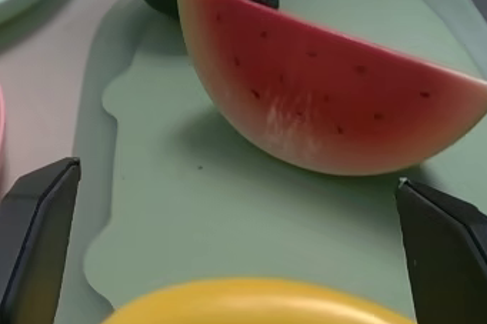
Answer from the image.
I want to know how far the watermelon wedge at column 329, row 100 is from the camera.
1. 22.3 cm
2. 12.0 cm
1. 22.3 cm
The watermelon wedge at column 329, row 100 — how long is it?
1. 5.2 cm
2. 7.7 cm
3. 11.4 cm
3. 11.4 cm
